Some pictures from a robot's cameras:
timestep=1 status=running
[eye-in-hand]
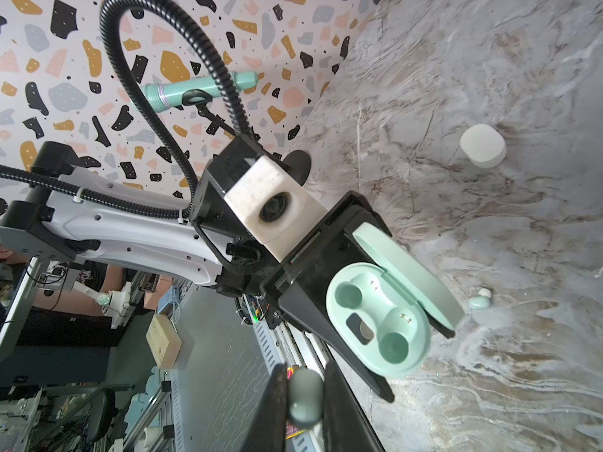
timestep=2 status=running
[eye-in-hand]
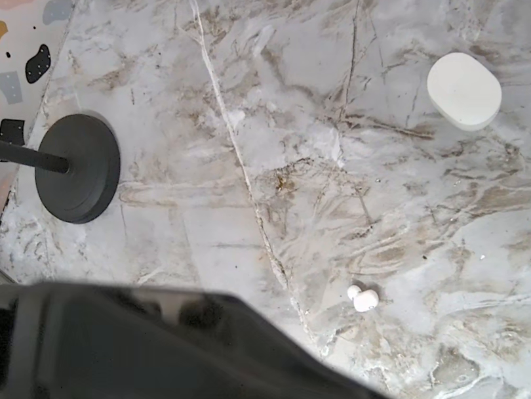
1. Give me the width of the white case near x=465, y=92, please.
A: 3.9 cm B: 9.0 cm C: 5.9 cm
C
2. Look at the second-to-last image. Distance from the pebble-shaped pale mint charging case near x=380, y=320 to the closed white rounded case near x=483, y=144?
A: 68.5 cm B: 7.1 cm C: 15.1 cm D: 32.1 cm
D
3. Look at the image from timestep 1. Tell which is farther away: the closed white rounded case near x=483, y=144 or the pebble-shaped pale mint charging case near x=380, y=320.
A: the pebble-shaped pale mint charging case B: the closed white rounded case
B
